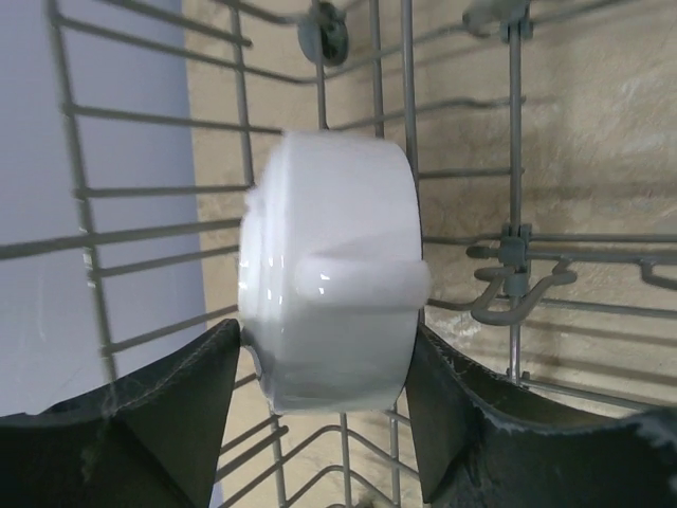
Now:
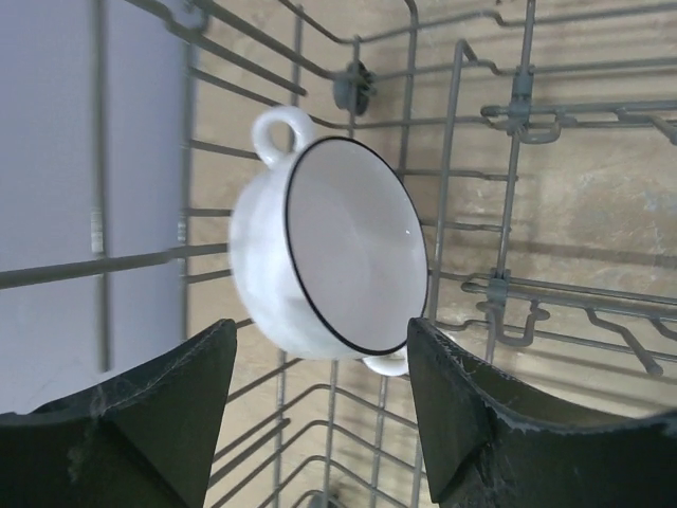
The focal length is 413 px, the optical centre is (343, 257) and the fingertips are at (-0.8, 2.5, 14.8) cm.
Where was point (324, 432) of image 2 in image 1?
[338, 439]
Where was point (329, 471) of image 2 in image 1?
[350, 483]
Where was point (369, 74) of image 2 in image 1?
[335, 9]
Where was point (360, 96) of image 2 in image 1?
[326, 39]
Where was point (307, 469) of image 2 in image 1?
[325, 480]
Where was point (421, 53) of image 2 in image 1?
out of view
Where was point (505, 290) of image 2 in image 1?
[522, 251]
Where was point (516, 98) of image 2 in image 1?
out of view
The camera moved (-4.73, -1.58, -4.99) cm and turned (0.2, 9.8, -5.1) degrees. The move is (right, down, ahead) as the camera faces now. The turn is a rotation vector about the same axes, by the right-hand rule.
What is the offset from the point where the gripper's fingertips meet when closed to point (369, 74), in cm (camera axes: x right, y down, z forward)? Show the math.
In image 1: (335, 9)
Lens distortion: small
Corrected for the turn = (335, 9) rotated by (-0.2, -9.8, 5.1) degrees = (286, 5)
Parallax in x = 286 - 369 = -83 px
Pixels from centre = 286 - 343 = -57 px
Depth = (focal length × move right - pixels from centre × move ahead) / parallax = (413 × (-4.73) - (-57) × (-4.99)) / (-83) = (-1953.49 - 284.43) / (-83) = -2237.92 / (-83) = 27.0 cm
Right of the camera = (x - centre x) × depth / focal length = (369 - 343) × 27.0 / 413 = 1.7 cm
Down from the camera = (y - centre y) × depth / focal length = (74 - 257) × 27.0 / 413 = -12.0 cm
Offset = (right, down, depth) - fingertips = (1.7, -12.0, 27.0) - (-0.8, 2.5, 14.8) = (2.5, -14.5, 12.2) cm
If I closed now, would that point be between the fingertips? no
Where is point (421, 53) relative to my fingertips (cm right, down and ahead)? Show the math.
In image 1: out of view, so can't triangulate
Depth ≈ 28.6 cm
Right of the camera ≈ 5.4 cm
Down from the camera ≈ -14.3 cm
Offset = (right, down, depth) - fingertips = (5.4, -14.3, 28.6) - (-0.8, 2.5, 14.8) = (6.2, -16.8, 13.8) cm
If I closed now, would that point be between the fingertips? no
